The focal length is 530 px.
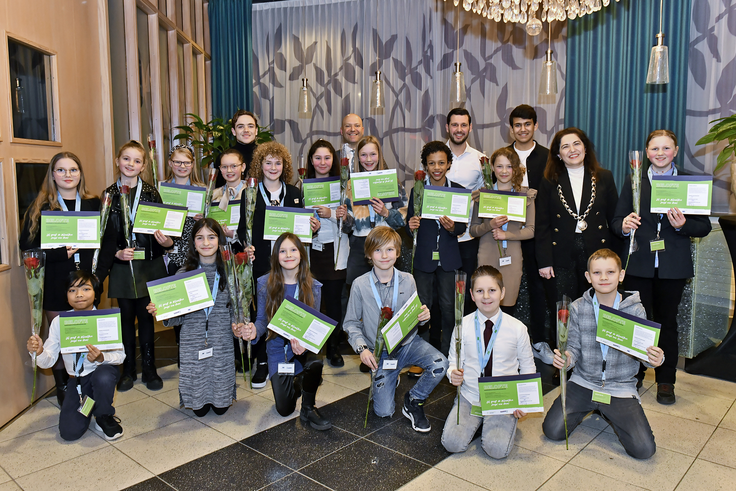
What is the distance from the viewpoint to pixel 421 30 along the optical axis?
6.70 m

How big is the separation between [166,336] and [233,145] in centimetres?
183

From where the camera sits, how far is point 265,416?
10.00 feet

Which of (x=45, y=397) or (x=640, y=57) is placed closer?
(x=45, y=397)

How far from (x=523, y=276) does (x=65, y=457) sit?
3.25 meters

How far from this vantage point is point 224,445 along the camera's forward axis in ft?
8.84

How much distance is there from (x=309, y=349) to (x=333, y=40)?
5474mm

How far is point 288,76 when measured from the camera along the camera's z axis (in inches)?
289

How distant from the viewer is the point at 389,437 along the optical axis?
2768 millimetres

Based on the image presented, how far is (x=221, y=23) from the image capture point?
731cm

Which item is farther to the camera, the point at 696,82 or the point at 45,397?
the point at 696,82

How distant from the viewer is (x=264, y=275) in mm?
3166

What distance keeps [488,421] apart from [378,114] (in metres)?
4.29

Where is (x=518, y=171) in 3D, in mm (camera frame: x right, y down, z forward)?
(1000, -493, 3500)

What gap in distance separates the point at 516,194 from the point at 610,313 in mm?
1089

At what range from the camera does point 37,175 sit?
3.38 m

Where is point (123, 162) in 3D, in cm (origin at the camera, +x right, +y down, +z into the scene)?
(-157, -53, 339)

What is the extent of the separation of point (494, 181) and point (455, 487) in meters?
2.10

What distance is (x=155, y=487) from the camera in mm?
2301

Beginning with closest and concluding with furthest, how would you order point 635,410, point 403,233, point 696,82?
1. point 635,410
2. point 403,233
3. point 696,82

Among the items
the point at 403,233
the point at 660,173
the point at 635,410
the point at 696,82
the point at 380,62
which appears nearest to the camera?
the point at 635,410

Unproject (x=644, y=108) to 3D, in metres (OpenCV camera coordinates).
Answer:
(2.97, -1.48, 5.67)
